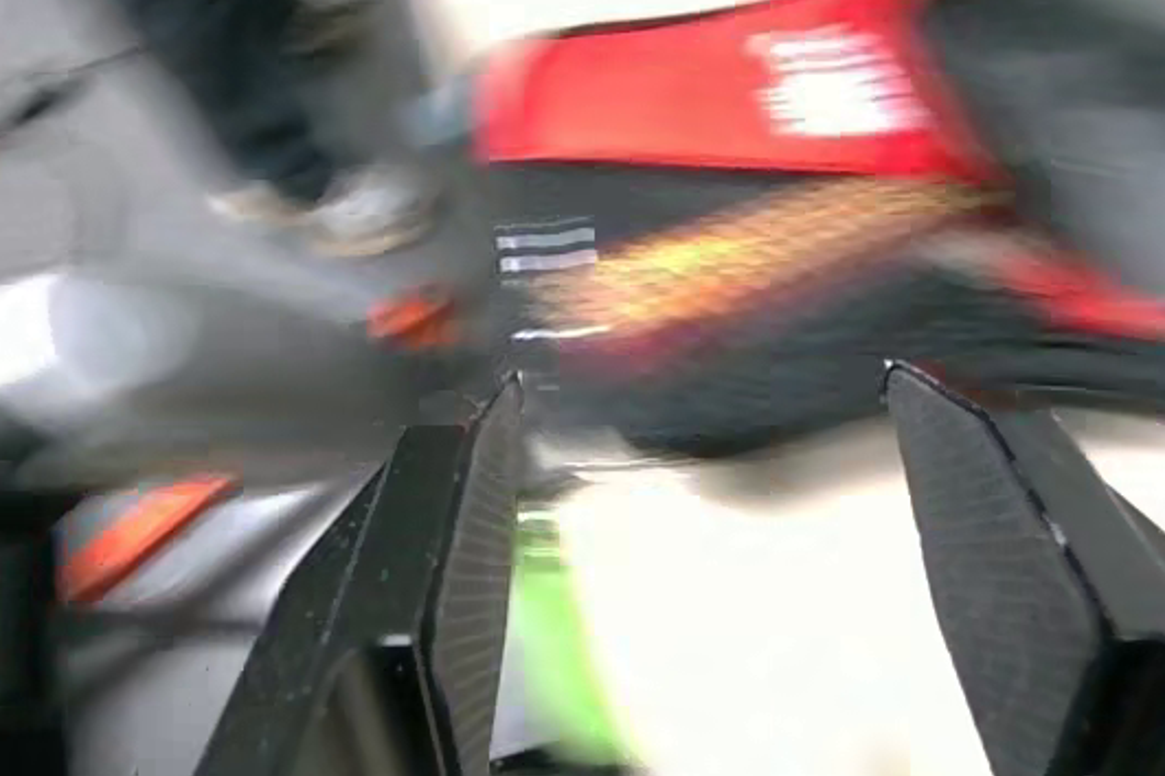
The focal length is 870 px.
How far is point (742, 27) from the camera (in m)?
0.221
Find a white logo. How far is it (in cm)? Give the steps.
Location: (837, 88)
Edge pixels: (759, 92), (905, 74)
Span in the image = √((905 − 759)² + (92 − 74)²) = 147 px
True span ≈ 3.6 cm
Distance from the camera = focal length × true span / span in the image = 870 × 3.6 / 147 = 21.3 cm
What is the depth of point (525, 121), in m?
0.211
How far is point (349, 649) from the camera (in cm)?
6.0
